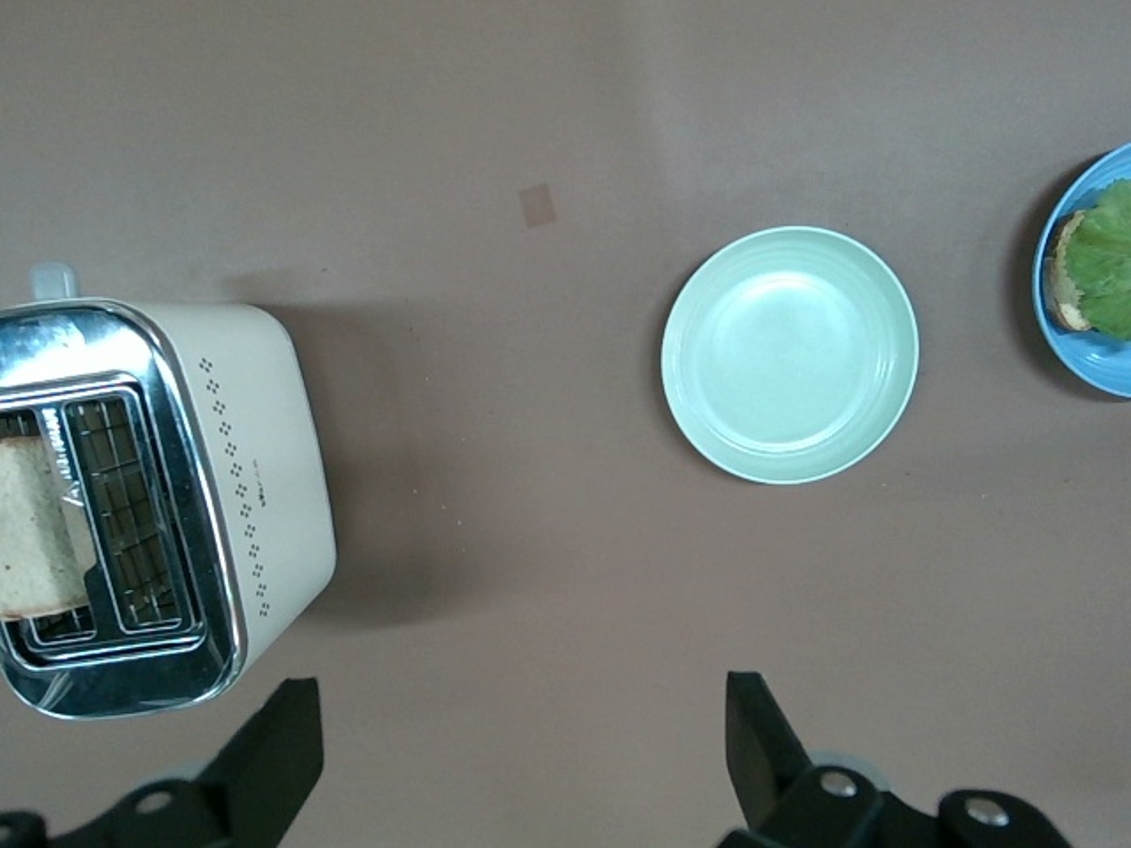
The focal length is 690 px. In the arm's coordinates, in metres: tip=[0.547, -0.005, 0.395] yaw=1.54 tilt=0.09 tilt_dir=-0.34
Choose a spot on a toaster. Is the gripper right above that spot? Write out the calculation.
Toaster: pixel (166, 543)
Going straight down, the gripper lands at: (572, 420)
Offset right in the picture ≈ -0.232 m
Offset up in the picture ≈ -0.037 m
Picture right, in the arm's axes = (cos(yaw), sin(yaw)) = (cos(1.54), sin(1.54)) = (0.031, 1.000)
Picture up, in the arm's axes = (-sin(yaw), cos(yaw)) = (-1.000, 0.031)
Move = offset right * picture right + offset up * picture up = -0.232 * (0.031, 1.000) + (-0.037) * (-1.000, 0.031) = (0.030, -0.233) m
Target = tip + move = (0.547, -0.005) + (0.030, -0.233) = (0.577, -0.238) m
Distance to move = sqrt(0.030^2 + (-0.233)^2) = 0.235 m
Lined up (within 0.02 m)? 0.235 >= 0.02, so no
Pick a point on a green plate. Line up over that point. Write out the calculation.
Green plate: pixel (790, 336)
Going straight down, the gripper lands at: (572, 420)
Offset right in the picture ≈ 0.175 m
Offset up in the picture ≈ 0.065 m
Picture right, in the arm's axes = (cos(yaw), sin(yaw)) = (cos(1.54), sin(1.54)) = (0.031, 1.000)
Picture up, in the arm's axes = (-sin(yaw), cos(yaw)) = (-1.000, 0.031)
Move = offset right * picture right + offset up * picture up = 0.175 * (0.031, 1.000) + 0.065 * (-1.000, 0.031) = (-0.060, 0.177) m
Target = tip + move = (0.547, -0.005) + (-0.060, 0.177) = (0.487, 0.172) m
Distance to move = sqrt((-0.060)^2 + 0.177^2) = 0.187 m
Lined up before the move (within 0.02 m)? 0.187 >= 0.02, so no
